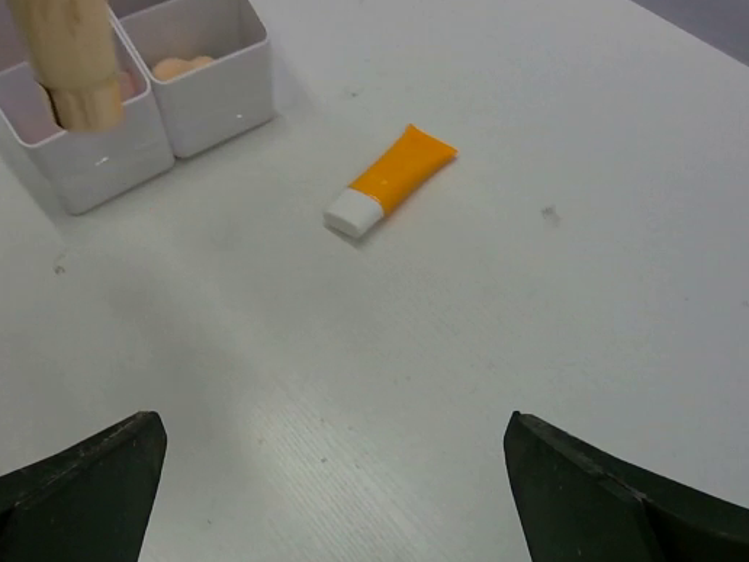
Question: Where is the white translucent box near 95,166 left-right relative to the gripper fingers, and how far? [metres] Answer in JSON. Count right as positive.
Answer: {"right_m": -0.166}

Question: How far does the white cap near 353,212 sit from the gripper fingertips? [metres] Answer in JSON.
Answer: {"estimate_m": 0.272}

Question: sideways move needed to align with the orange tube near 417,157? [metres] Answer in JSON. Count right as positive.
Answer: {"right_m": 0.063}

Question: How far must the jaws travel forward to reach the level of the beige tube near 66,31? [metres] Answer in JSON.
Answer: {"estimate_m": 0.159}

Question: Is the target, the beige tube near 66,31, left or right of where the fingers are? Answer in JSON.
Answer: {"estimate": "left"}

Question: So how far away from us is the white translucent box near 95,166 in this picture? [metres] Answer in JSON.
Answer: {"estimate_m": 0.396}

